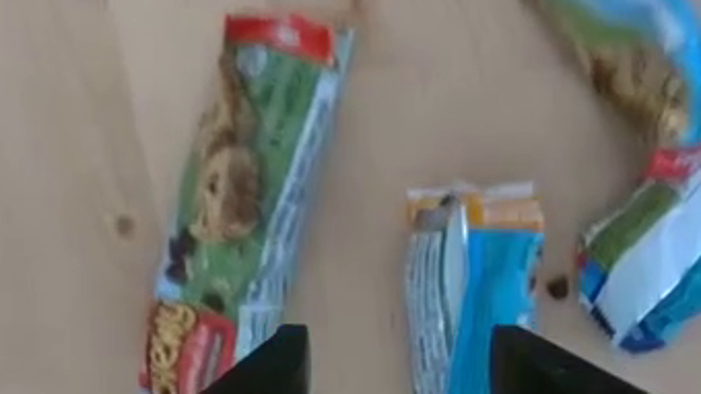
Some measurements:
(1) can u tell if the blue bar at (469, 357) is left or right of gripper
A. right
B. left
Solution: A. right
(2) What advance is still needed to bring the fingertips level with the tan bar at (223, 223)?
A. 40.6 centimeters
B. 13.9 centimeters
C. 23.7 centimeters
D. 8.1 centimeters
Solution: D. 8.1 centimeters
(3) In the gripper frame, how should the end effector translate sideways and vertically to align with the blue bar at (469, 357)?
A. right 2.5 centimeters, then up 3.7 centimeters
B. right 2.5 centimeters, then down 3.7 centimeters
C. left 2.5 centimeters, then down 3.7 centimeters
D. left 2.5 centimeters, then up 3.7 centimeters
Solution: B. right 2.5 centimeters, then down 3.7 centimeters
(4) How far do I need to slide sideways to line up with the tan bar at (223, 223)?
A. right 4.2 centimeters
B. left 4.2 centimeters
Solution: B. left 4.2 centimeters
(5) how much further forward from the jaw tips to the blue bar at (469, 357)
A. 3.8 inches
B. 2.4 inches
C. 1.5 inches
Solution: B. 2.4 inches
